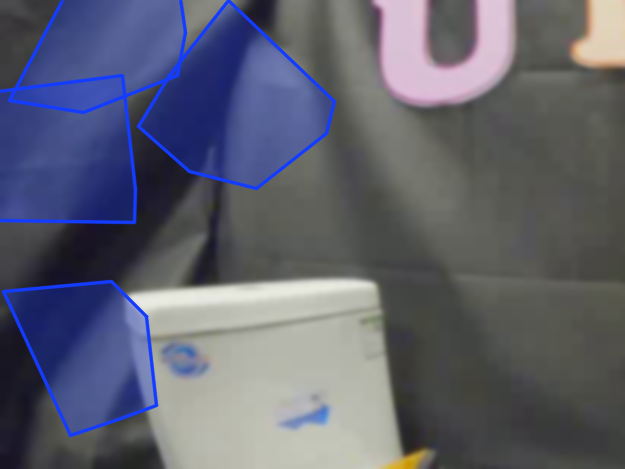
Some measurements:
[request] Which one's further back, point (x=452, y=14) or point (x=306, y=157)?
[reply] point (x=306, y=157)
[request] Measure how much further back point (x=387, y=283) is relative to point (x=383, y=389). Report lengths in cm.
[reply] 15.6 cm
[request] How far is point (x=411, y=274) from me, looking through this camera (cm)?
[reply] 81.4 cm
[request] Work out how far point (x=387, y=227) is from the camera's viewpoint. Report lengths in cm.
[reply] 84.1 cm
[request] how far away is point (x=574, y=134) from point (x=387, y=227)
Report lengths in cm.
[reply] 35.3 cm
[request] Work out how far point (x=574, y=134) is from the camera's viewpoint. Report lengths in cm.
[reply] 63.5 cm
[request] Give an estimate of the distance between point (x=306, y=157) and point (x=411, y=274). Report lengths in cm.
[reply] 32.6 cm
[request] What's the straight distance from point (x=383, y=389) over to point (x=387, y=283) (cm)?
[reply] 22.3 cm
